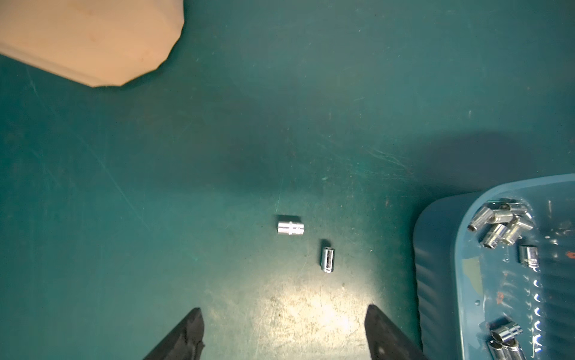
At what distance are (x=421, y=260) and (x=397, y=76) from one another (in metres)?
0.174

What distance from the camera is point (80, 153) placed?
0.186 metres

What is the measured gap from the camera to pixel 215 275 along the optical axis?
196 millimetres

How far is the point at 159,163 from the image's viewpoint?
19.1 cm

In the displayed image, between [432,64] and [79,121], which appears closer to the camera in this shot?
[79,121]

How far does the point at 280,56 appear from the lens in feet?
0.655

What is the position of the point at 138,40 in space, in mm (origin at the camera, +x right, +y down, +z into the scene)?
(-115, -107, 157)

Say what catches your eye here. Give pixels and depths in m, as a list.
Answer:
- peach flowerpot (90, 40): 0.137 m
- box (460, 265): 0.147 m

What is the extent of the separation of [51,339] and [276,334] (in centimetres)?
21.1

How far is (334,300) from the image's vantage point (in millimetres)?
204

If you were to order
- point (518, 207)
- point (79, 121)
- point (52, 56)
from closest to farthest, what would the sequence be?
point (52, 56)
point (79, 121)
point (518, 207)

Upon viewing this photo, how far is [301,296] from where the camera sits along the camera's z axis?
0.202 metres

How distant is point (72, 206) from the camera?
0.186 m

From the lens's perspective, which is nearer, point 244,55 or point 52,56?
point 52,56

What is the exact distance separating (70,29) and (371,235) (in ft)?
0.905

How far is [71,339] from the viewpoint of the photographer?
18.7 centimetres

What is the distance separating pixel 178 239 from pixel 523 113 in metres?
0.384

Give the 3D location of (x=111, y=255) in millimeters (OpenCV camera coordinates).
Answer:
(-164, 60, 189)
